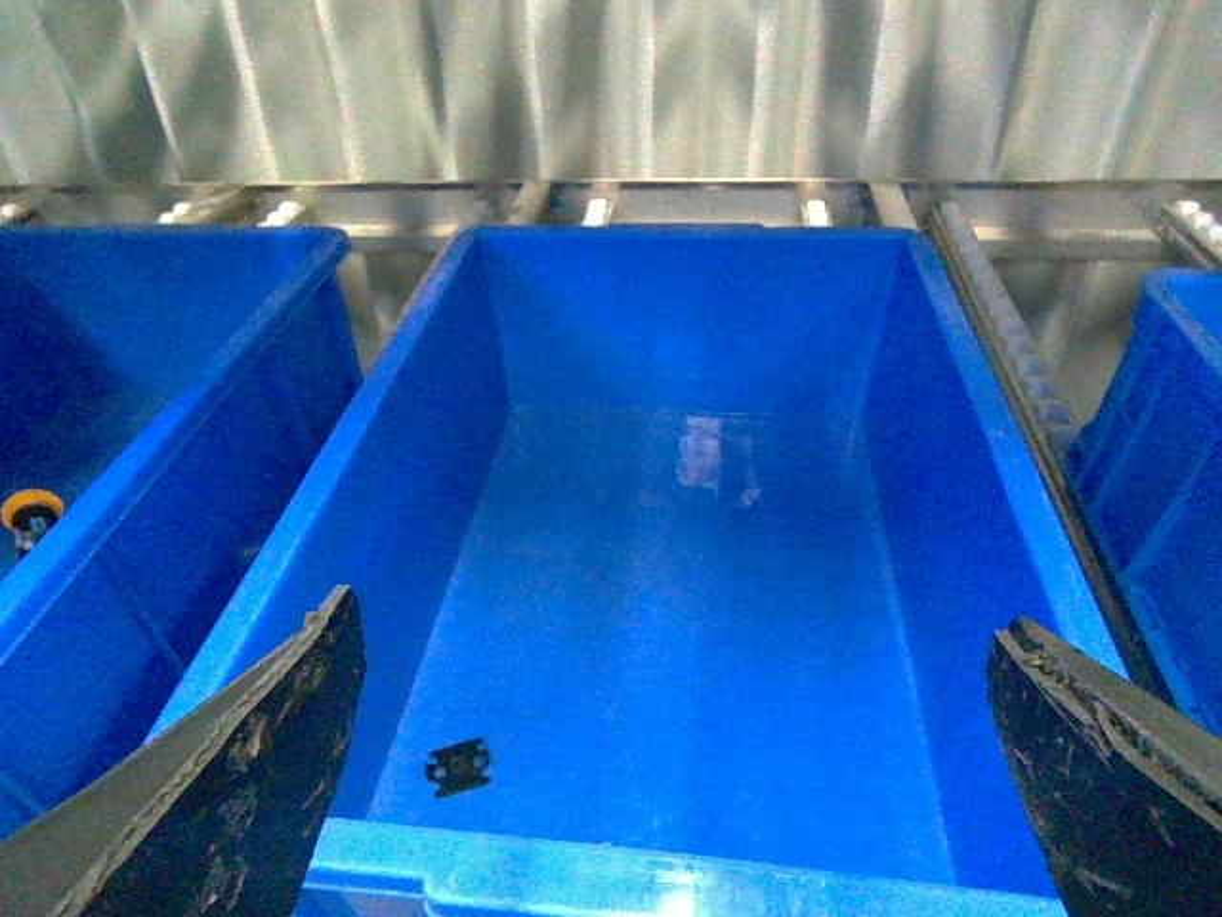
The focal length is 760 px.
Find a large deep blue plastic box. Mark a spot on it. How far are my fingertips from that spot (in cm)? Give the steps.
Where the fingertips would meet: at (671, 638), depth ≈ 10.0 cm
Large deep blue plastic box: at (680, 507), depth ≈ 61.1 cm
Ahead = object depth - fingertip depth = 61.1 - 10.0 = 51.1 cm
Right of the fingertips ≈ 4.7 cm
Down from the fingertips ≈ 0.9 cm
Distance = sqrt(ahead^2 + right^2 + down^2) = sqrt(51.1^2 + 4.7^2 + 0.9^2) = 51.3 cm
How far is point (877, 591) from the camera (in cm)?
53.2
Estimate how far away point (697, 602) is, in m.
0.53
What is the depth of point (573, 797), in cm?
41.9
